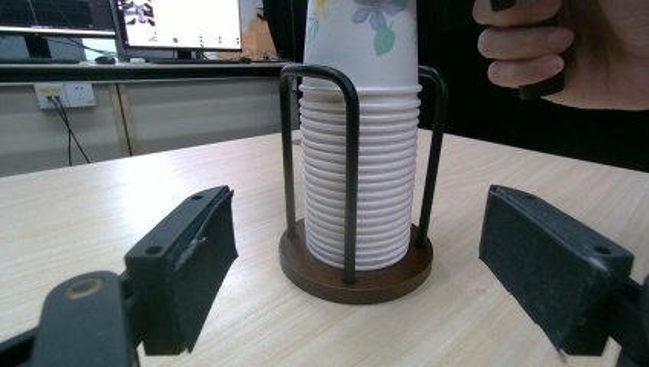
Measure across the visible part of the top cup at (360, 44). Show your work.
Real size: about 6.1 cm
Edges: (305, 44), (417, 44)
Apparent size = 417 - 305 = 112 px
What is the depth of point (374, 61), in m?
0.166
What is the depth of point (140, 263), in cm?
6.0
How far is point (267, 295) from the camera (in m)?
0.200
